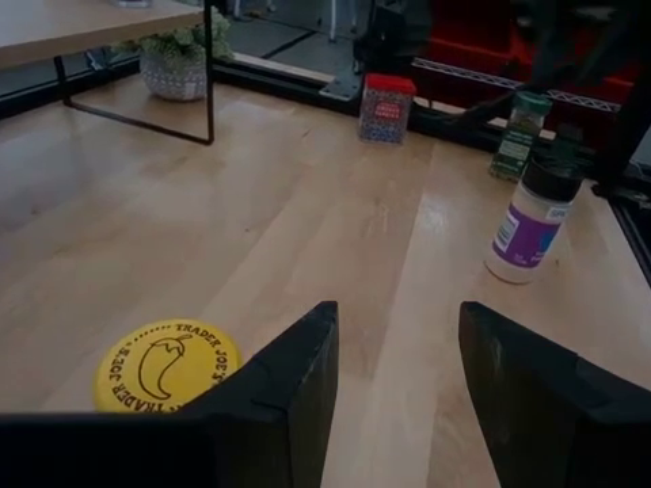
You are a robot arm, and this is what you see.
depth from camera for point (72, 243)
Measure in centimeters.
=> Approx. 36.7 centimeters.
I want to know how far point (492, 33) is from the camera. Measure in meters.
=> Approx. 1.885 meters.
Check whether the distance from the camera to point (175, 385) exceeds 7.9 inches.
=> Nope.
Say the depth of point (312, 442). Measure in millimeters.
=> Approx. 78 millimeters.
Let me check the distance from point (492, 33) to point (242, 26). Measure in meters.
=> Approx. 2.891 meters.
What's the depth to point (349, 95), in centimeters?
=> Approx. 68.3 centimeters.
